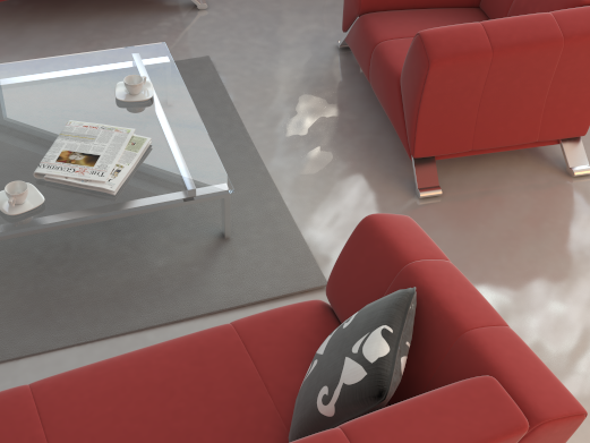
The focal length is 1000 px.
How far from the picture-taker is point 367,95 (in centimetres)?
474

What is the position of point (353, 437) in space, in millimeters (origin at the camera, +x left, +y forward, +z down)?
(-136, 2323, 496)

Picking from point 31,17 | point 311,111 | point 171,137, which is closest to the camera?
point 171,137

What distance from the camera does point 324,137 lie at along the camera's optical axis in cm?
447

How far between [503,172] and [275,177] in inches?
38.9

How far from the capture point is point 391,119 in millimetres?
4270

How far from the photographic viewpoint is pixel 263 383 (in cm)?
289

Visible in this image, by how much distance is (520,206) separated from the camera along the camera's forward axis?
13.6 feet

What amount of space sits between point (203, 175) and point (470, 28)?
1185mm

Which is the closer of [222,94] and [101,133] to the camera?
[101,133]

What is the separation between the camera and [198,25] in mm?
5196

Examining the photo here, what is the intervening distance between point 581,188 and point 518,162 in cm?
30

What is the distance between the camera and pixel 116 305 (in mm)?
3641

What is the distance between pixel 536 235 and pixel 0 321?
205 cm

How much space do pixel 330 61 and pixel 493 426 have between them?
115 inches

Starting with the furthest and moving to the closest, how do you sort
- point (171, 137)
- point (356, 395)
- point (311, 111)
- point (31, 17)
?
point (31, 17) > point (311, 111) > point (171, 137) > point (356, 395)

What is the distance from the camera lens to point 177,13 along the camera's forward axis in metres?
5.29

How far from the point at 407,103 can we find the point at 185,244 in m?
1.05

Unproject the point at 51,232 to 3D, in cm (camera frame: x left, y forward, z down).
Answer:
(92, 393, 4)

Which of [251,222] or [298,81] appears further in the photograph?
[298,81]

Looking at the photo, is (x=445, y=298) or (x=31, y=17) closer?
(x=445, y=298)

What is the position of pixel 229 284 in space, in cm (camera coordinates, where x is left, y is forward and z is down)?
(24, 373, 23)

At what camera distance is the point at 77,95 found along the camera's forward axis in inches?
163
